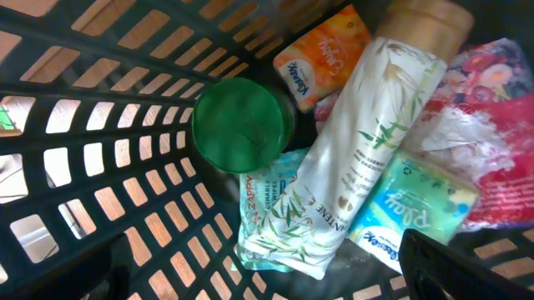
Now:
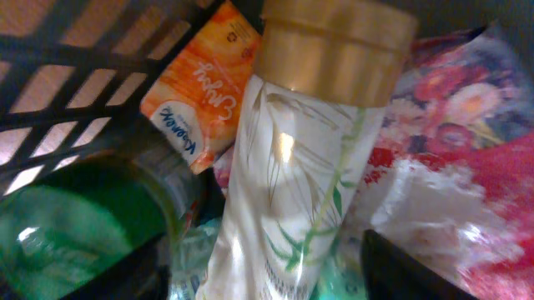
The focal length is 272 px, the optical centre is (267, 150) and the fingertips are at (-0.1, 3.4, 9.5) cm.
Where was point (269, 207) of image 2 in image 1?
[372, 109]
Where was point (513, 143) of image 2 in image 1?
[517, 100]
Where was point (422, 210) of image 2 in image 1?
[456, 135]
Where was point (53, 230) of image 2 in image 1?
[234, 108]
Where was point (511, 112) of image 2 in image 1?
[518, 82]
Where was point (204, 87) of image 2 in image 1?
[323, 53]
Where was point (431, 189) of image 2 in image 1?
[464, 124]
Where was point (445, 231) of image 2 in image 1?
[470, 146]
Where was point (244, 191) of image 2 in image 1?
[348, 109]
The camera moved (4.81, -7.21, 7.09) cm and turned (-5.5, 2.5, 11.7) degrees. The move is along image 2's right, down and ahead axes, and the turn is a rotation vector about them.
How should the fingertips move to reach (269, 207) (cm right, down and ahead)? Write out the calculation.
Match in image 1: (372, 109)
Lens distortion: small
Corrected for the turn = (372, 109) rotated by (5.5, -2.5, -11.7) degrees = (348, 63)
Disparity in y = 63 - 207 = -144 px
Pixels from centre = 63 - 150 = -87 px
Depth = (focal length * move down - pixels from centre * move ahead) / disparity = (272 * (-7.21) - (-87) * 7.09) / (-144) = (-1961.12 - (-616.83)) / (-144) = -1344.29 / (-144) = 9.3 cm
Right of the camera = (x - centre x) * depth / focal length = (269 - 267) * 9.3 / 272 = 0.1 cm
Down from the camera = (y - centre y) * depth / focal length = (207 - 150) * 9.3 / 272 = 1.9 cm
Offset = (right, down, depth) - fingertips = (0.1, 1.9, 9.3) - (-0.1, 3.4, 9.5) = (0.2, -1.5, -0.2) cm
Between the fingers? maybe
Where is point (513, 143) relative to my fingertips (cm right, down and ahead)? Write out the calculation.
Match in image 1: (517, 100)
Lens distortion: small
Corrected for the turn = (517, 100) rotated by (5.5, -2.5, -11.7) degrees = (486, 26)
Disparity in y = 26 - 143 = -117 px
Pixels from centre = 26 - 150 = -124 px
Depth = (focal length * move down - pixels from centre * move ahead) / disparity = (272 * (-7.21) - (-124) * 7.09) / (-117) = (-1961.12 - (-879.16)) / (-117) = -1081.96 / (-117) = 9.2 cm
Right of the camera ~ 8.5 cm
Down from the camera ~ -0.2 cm
Offset = (right, down, depth) - fingertips = (8.5, -0.2, 9.2) - (-0.1, 3.4, 9.5) = (8.6, -3.6, -0.3) cm
Between the fingers? no
